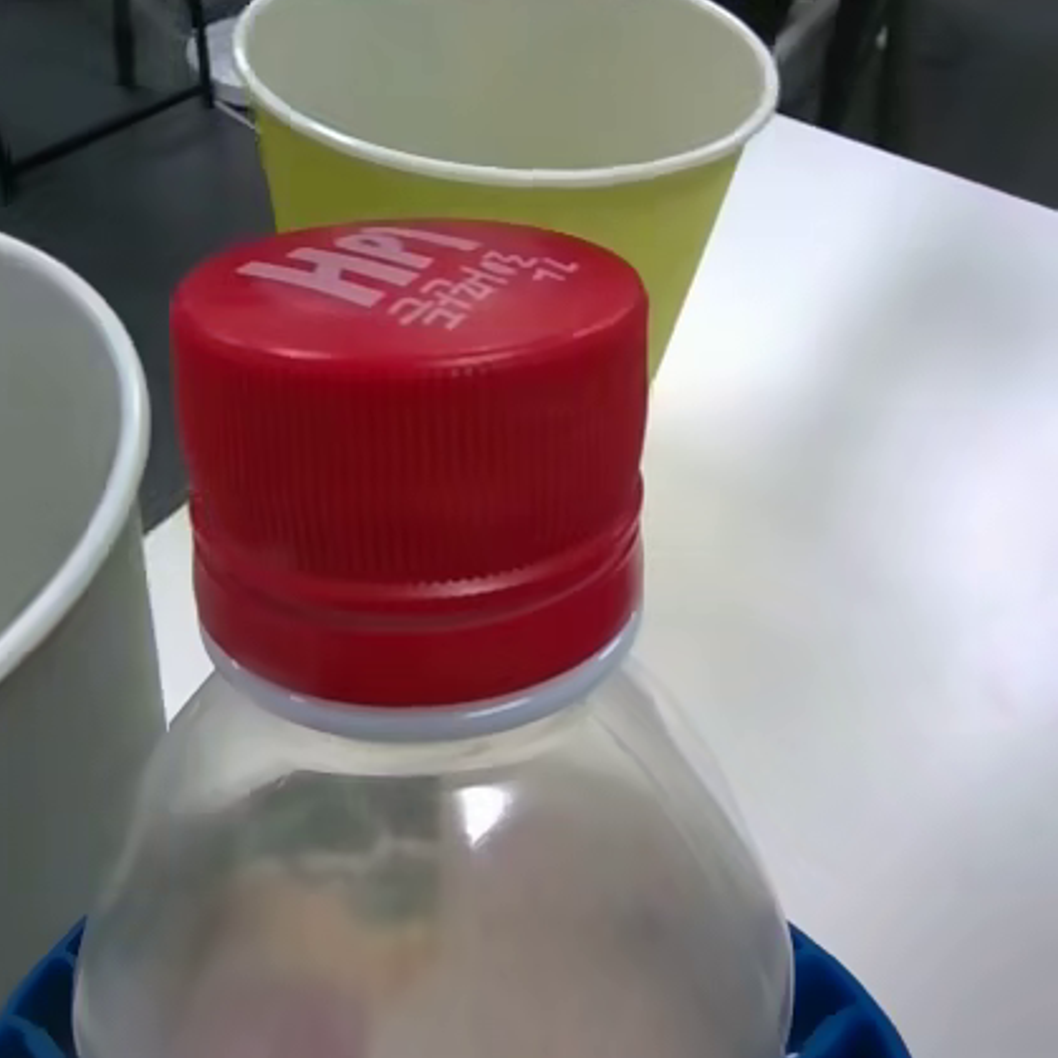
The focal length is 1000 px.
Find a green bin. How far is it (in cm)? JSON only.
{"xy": [508, 142], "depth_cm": 49.1}
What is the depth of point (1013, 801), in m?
0.43
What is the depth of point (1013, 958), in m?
0.39
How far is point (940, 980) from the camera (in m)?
0.38
